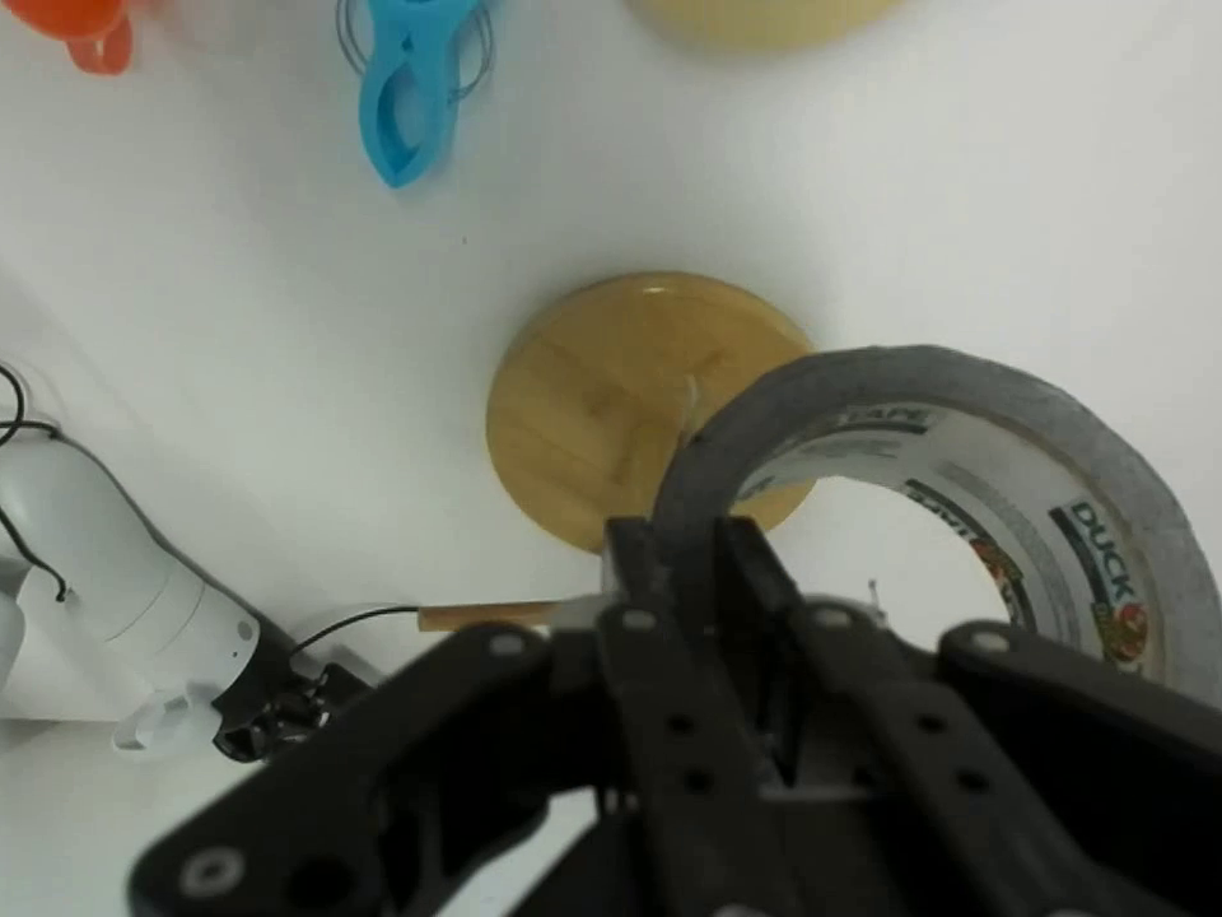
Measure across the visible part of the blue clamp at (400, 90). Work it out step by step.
Actual size ~ 3.6 cm
Endpoints: (362, 87), (458, 96)
Size in pixels = sqrt((458 - 362)**2 + (96 - 87)**2) = 96 px
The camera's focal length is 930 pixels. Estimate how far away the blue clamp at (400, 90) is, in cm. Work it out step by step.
Distance from the camera = focal length * actual size / size in pixels = 930 * 3.6 / 96 = 34.9 cm
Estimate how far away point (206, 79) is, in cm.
38.3
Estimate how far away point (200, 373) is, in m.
0.509
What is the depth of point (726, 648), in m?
0.155
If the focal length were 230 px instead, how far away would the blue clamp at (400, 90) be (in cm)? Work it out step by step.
Distance from the camera = focal length * actual size / size in pixels = 230 * 3.6 / 96 = 8.6 cm
